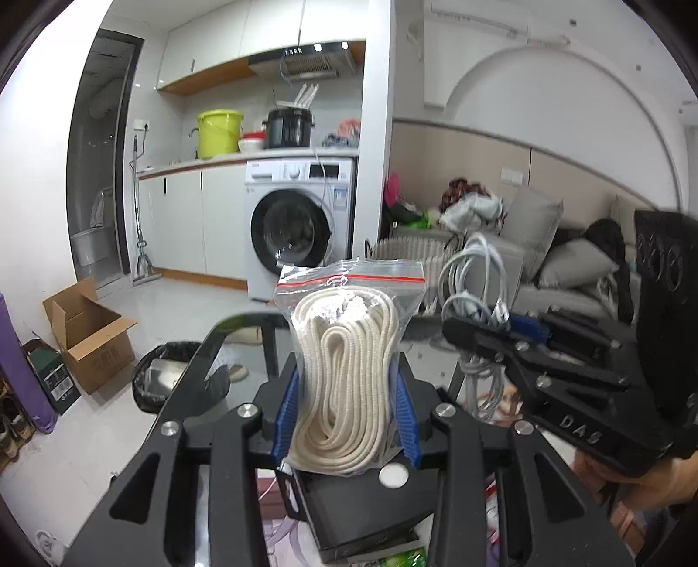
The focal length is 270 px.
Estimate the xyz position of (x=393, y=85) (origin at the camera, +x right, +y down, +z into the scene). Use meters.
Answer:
(0.285, -1.288, 1.306)

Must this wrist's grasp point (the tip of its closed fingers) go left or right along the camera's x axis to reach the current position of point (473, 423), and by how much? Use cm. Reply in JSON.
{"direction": "right", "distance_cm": 3.7}

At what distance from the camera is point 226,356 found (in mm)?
452

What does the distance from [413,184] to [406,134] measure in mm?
361

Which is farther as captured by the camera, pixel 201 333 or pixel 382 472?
pixel 201 333

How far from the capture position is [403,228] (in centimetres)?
146.1

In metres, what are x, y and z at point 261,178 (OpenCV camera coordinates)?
(-0.456, -0.596, 1.287)

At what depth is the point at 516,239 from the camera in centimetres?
115.7

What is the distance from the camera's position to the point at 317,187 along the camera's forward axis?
1.246m

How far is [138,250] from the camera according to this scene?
1.671 meters

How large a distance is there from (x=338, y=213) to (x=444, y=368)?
0.876 m

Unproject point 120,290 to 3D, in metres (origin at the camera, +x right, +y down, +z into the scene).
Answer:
(-1.734, -0.003, 1.495)

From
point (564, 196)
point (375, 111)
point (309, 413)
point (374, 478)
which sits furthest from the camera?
point (564, 196)

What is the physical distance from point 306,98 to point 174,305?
4.868 ft

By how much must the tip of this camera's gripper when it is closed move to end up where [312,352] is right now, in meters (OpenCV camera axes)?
(-0.014, -0.010, -0.024)

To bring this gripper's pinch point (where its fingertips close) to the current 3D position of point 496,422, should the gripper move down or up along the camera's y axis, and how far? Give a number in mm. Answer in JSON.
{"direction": "down", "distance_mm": 140}

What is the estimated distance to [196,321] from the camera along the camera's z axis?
1.292 m

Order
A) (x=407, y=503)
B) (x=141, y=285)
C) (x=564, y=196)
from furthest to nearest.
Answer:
(x=141, y=285), (x=564, y=196), (x=407, y=503)

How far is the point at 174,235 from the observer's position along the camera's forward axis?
64.61 inches

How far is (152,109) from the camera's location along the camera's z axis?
1.397 meters

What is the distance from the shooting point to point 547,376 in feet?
0.274

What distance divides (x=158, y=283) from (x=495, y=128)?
8.979ft

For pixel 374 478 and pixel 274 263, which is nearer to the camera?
pixel 374 478

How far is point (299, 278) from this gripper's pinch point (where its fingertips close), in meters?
0.047

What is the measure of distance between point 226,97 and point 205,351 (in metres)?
2.259

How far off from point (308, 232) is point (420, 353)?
2.631 feet
